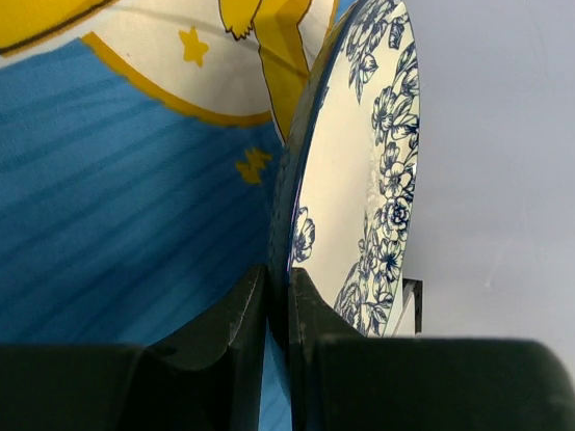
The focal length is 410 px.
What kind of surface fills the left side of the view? It is a blue fabric-like surface with yellow and white printed designs.
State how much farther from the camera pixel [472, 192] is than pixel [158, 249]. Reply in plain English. The distance from the camera to pixel [472, 192] exceeds that to pixel [158, 249] by 353 mm.
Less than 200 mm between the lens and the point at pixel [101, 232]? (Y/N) Y
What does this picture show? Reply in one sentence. A black gripper is at the edge of a white plate with a dark blue floral pattern, with blue fabric printed with yellow and white designs behind it.
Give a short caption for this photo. Gripper holding a floral plate
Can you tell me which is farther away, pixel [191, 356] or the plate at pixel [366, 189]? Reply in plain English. Of the pair pixel [191, 356] and the plate at pixel [366, 189], the one farther out is the plate at pixel [366, 189].
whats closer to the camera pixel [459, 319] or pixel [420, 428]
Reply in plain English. In the depth comparison of pixel [459, 319] and pixel [420, 428], the closer one is pixel [420, 428].
